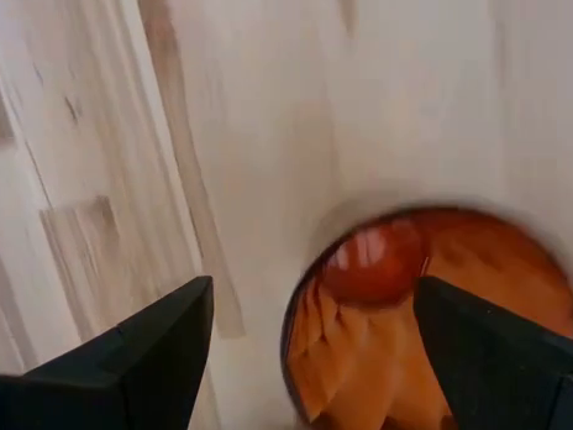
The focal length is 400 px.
Query: How much space is there between your fingertips and the red-orange cup at (371,265)? [mm] Reply in plain English.
Result: roughly 134 millimetres
